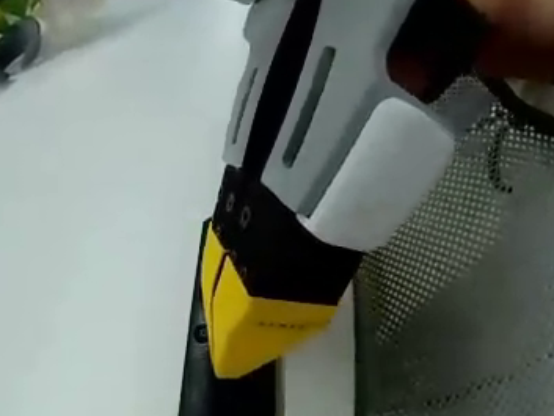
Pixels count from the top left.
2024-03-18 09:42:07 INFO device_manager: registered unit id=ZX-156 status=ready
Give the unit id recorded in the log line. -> The unit id recorded in the log line is ZX-156.
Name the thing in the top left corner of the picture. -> A plant with green leaves.
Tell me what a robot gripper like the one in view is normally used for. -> It is normally used for grasping and holding objects.
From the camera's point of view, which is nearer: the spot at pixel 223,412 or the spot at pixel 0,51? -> the spot at pixel 223,412
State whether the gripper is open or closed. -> The gripper looks closed, with its yellow tips together.
